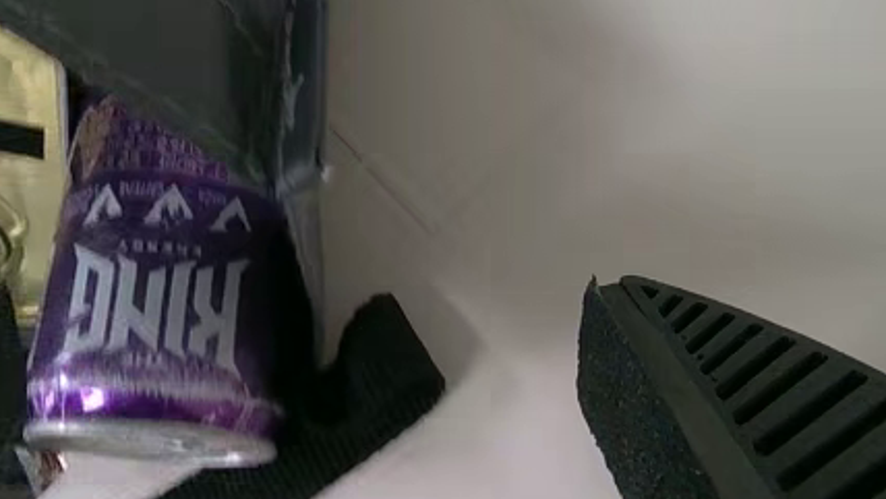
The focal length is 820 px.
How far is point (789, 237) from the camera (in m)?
0.154
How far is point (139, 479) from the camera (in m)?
0.216
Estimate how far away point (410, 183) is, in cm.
20.2
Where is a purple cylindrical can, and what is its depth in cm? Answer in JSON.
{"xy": [158, 350], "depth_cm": 15.7}
